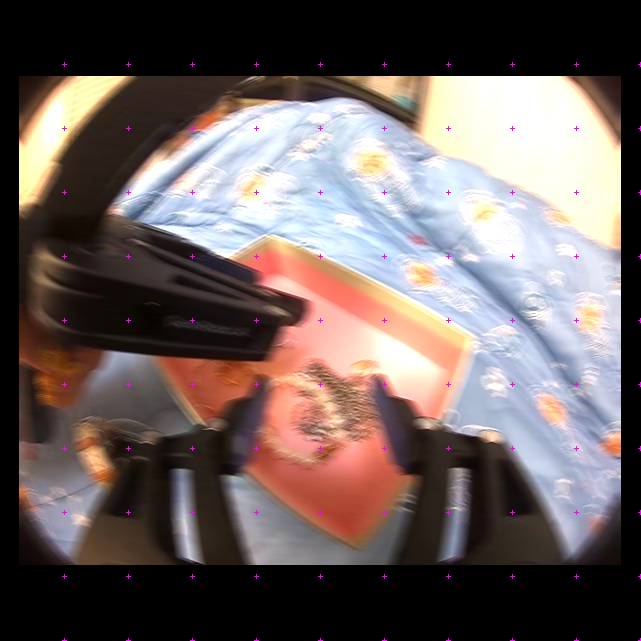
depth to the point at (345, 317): 207 mm
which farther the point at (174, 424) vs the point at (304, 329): the point at (304, 329)
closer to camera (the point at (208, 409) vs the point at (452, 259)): the point at (208, 409)
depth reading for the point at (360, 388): 162 mm
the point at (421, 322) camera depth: 160 mm
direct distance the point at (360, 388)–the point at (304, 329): 71 mm
